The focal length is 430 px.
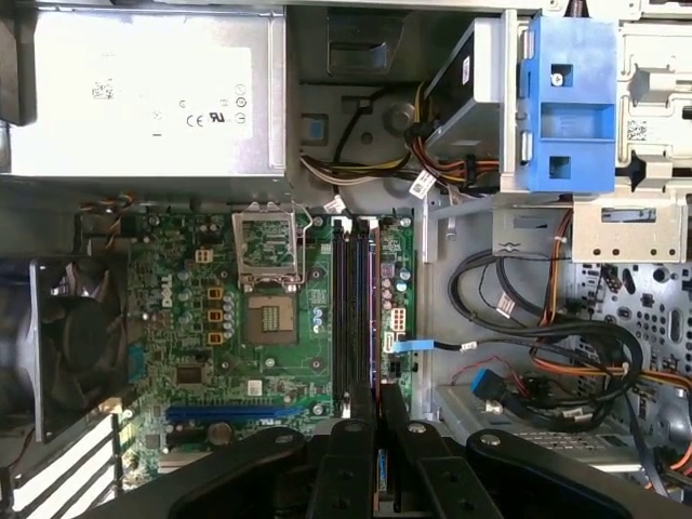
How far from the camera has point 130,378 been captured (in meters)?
0.34

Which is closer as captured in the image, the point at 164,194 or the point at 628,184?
the point at 628,184

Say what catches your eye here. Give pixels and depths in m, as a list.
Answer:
- blue bracket (568, 103): 0.199 m

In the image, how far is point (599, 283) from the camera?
344mm

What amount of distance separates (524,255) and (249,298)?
0.22 metres

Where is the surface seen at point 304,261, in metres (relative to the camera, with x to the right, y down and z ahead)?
(-0.035, -0.003, 0.350)

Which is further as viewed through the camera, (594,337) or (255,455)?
(594,337)

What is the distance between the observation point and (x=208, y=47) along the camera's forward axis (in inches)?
7.91

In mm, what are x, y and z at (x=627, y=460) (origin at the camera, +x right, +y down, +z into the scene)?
(164, 114, 247)

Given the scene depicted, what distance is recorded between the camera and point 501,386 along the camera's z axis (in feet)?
1.04

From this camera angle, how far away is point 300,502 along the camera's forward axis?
10.3cm

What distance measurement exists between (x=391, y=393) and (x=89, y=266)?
204 millimetres

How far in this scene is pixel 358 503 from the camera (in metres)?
0.08

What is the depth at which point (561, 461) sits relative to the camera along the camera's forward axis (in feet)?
0.31

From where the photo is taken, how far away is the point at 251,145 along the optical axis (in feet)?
0.67

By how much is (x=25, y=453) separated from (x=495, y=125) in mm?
324

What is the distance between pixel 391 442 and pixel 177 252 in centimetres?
27.9

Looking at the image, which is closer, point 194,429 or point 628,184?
point 628,184
